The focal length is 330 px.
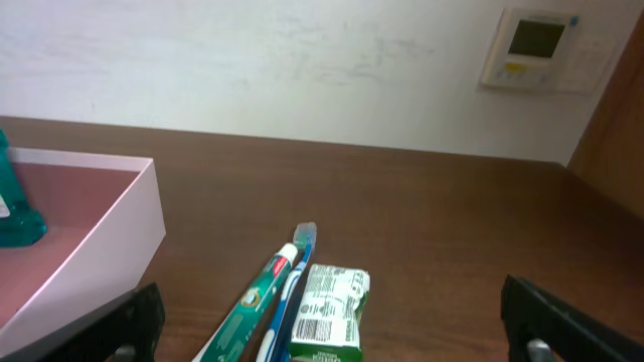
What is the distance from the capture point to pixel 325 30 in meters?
0.53

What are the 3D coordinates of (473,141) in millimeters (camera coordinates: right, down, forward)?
(305, -76, 642)

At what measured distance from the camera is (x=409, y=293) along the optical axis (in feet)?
1.06

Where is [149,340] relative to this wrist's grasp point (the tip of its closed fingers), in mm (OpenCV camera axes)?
(-43, 6, -13)

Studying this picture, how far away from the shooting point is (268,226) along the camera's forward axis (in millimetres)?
390

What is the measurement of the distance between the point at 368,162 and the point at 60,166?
428mm

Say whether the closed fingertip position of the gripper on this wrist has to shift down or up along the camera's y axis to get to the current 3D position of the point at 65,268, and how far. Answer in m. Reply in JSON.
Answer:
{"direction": "down", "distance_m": 0.020}

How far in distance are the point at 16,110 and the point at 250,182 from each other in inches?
18.64

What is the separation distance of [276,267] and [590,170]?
0.66 metres

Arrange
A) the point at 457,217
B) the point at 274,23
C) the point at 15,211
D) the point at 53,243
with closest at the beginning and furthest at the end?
1. the point at 15,211
2. the point at 53,243
3. the point at 457,217
4. the point at 274,23

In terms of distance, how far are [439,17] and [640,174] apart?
41.7 cm

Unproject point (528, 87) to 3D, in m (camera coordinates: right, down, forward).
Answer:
(0.379, -0.166, 0.585)

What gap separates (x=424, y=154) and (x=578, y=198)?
0.863ft

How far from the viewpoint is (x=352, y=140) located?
0.63m

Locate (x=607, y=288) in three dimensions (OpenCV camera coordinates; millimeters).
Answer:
(324, 122, 364)

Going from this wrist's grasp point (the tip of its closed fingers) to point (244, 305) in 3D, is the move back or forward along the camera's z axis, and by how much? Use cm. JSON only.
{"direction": "forward", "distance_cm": 17.6}

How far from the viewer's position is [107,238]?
0.24m

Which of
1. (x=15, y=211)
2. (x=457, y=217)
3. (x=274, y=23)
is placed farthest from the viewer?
(x=274, y=23)

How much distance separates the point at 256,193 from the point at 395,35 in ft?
1.14

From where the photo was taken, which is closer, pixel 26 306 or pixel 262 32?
pixel 26 306

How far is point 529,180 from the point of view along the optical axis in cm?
58.8

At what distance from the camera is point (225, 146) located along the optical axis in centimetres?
57.1

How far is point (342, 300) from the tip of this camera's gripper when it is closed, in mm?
181

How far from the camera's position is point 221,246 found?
352mm

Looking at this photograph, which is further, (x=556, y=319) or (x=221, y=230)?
(x=221, y=230)

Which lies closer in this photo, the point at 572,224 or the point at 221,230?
the point at 221,230

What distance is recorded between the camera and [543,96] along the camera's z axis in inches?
23.66
